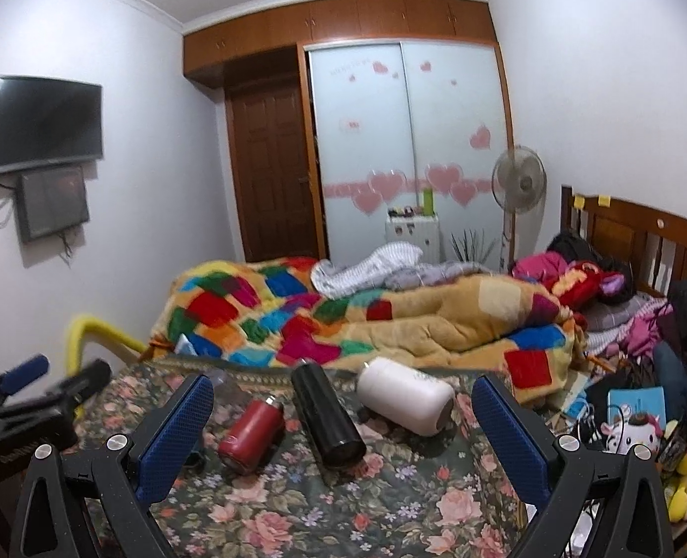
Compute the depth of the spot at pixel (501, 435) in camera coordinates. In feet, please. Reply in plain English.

The spot at pixel (501, 435) has a depth from the camera of 0.3 feet.

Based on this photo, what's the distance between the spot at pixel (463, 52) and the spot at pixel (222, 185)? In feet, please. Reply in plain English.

The estimated distance from the spot at pixel (222, 185) to the spot at pixel (463, 52) is 8.0 feet.

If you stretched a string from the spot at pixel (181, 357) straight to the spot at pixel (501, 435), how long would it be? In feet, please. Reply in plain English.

In the real scene, the spot at pixel (181, 357) and the spot at pixel (501, 435) are separated by 2.7 feet, point to point.

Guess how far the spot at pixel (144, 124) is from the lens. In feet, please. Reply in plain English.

In camera coordinates, the spot at pixel (144, 124) has a depth of 5.0 feet.

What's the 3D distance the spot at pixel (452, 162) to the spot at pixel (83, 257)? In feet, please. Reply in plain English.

The 3D distance between the spot at pixel (452, 162) and the spot at pixel (83, 257) comes to 7.8 feet.

